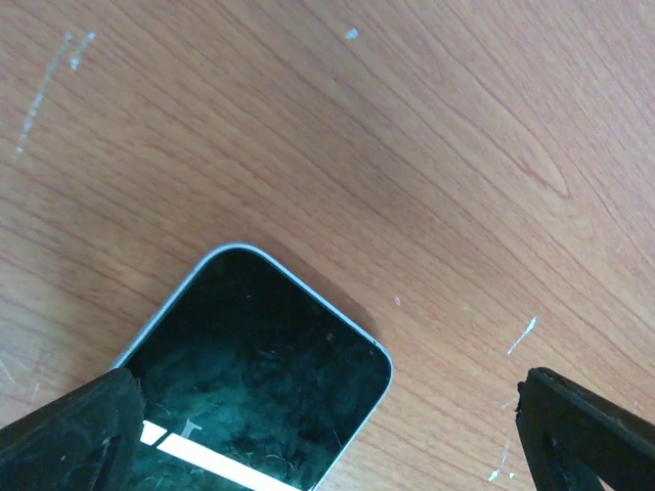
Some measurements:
The surface at x=645, y=159 or the surface at x=546, y=449, which one's closer? Tell me briefly.
=> The surface at x=546, y=449 is nearer the lens.
camera to the surface at x=358, y=112 distance pls
Tell me briefly.
=> It's roughly 12.4 centimeters from the lens.
what depth is the surface at x=120, y=339 at
Tell me briefly.
=> Somewhere near 10.8 centimeters.
Need depth of the surface at x=204, y=219 from the camera. Tell me briefly.
=> About 11.2 centimeters from the camera.
I'm trying to tell which is farther from the camera, the surface at x=526, y=320 or the surface at x=281, y=86. Tell me briefly.
=> The surface at x=526, y=320 is the more distant one.
